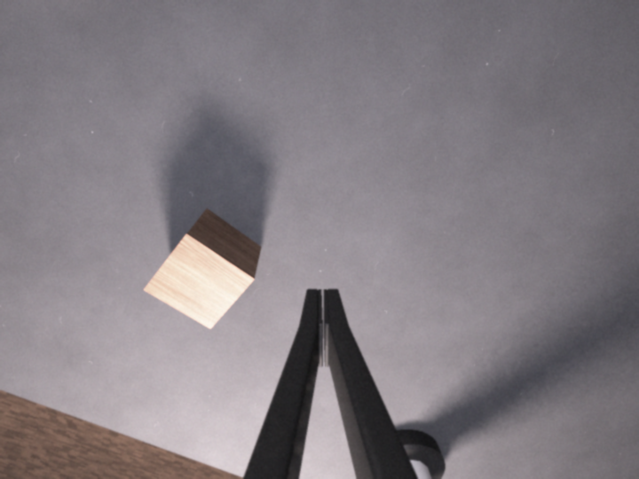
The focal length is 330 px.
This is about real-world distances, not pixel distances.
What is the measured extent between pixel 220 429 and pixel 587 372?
37.4cm

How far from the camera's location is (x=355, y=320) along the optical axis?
11.48 inches

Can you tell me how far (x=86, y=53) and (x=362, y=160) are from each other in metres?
0.18

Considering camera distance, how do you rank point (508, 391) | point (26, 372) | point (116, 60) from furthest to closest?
point (508, 391) → point (26, 372) → point (116, 60)

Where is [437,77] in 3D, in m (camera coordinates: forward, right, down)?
(0.218, 0.077, -0.106)

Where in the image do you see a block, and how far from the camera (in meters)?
[207, 270], 0.208 meters

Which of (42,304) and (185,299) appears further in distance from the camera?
(42,304)

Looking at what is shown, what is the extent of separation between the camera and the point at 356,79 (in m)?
0.21

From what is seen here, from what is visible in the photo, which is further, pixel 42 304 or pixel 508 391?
pixel 508 391

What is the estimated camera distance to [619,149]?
9.66 inches

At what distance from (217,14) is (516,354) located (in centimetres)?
36.9

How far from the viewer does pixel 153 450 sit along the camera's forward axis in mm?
1603

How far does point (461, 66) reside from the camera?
21.6 cm

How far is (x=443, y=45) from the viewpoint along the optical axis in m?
0.21

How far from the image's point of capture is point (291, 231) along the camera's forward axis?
25.4 cm

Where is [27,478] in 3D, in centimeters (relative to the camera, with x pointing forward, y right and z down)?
(162.4, -142.0, 116.5)

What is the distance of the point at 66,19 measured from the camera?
192mm

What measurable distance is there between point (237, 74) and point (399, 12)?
0.11m
